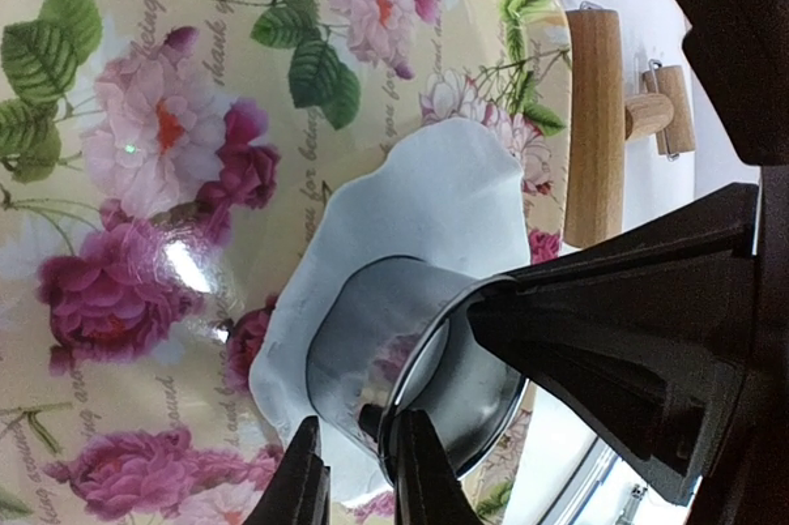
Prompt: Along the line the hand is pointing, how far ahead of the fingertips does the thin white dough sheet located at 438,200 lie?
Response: Approx. 2.0 inches.

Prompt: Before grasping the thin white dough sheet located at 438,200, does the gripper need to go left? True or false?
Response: False.

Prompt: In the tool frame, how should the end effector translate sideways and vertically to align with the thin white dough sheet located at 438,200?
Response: Right 0.8 inches / up 1.4 inches.

